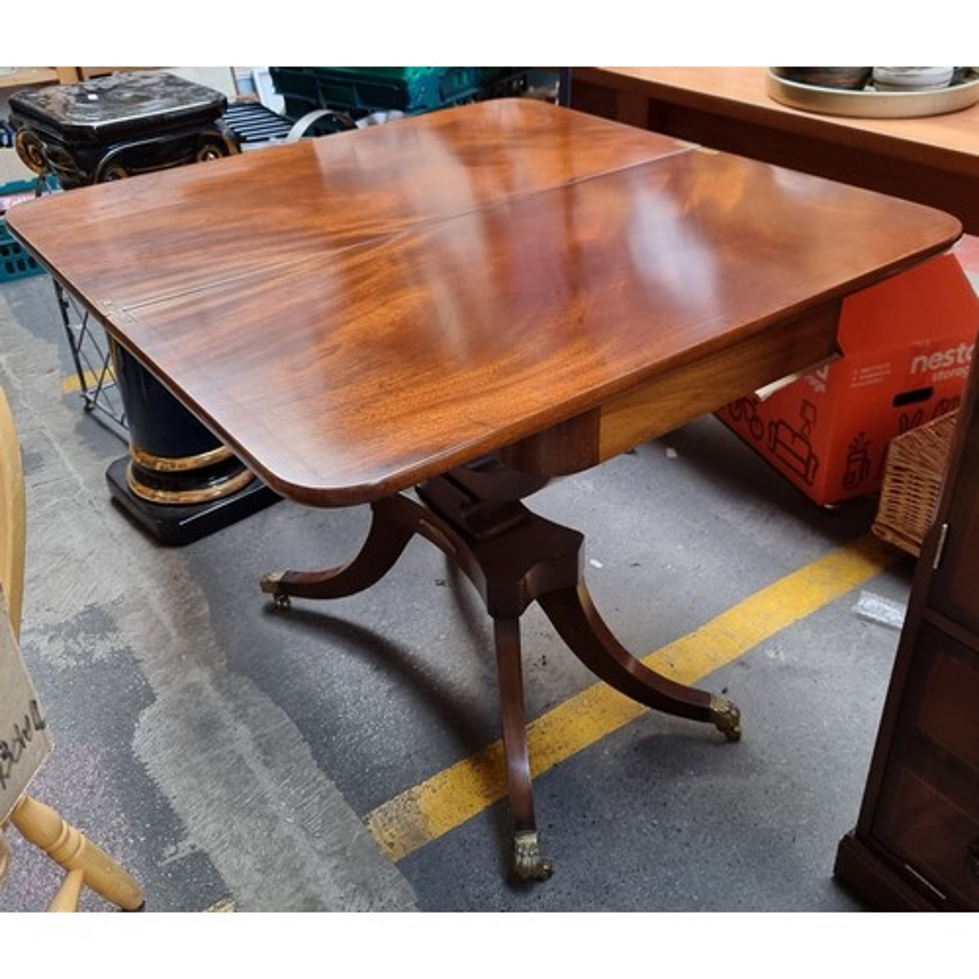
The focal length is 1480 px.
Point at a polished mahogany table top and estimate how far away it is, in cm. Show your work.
Pixel: (470, 288)
Endpoints: (87, 304), (956, 233)
Size in pixels = sqrt((956 - 87)^2 + (304 - 233)^2) = 872 px
Physical size ≈ 97.4 cm
Distance = focal length * physical size / size in pixels = 1480 * 97.4 / 872 = 165.3 cm
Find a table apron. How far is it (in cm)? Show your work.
Pixel: (680, 394)
Endpoints: (508, 465), (837, 324)
Size in pixels = sqrt((837 - 508)^2 + (465 - 324)^2) = 358 px
Physical size ≈ 38.5 cm
Distance = focal length * physical size / size in pixels = 1480 * 38.5 / 358 = 159.2 cm
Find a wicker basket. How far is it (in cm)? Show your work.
Pixel: (913, 482)
Endpoints: (895, 545), (940, 416)
Size in pixels = sqrt((940 - 895)^2 + (545 - 416)^2) = 137 px
Physical size ≈ 21.1 cm
Distance = focal length * physical size / size in pixels = 1480 * 21.1 / 137 = 227.9 cm
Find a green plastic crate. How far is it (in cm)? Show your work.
Pixel: (382, 89)
Endpoints: (277, 91), (527, 69)
Size in pixels = sqrt((527 - 277)^2 + (91 - 69)^2) = 251 px
Physical size ≈ 55.6 cm
Distance = focal length * physical size / size in pixels = 1480 * 55.6 / 251 = 327.8 cm
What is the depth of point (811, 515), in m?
2.48
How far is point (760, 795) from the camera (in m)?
1.98
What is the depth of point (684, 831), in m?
1.94
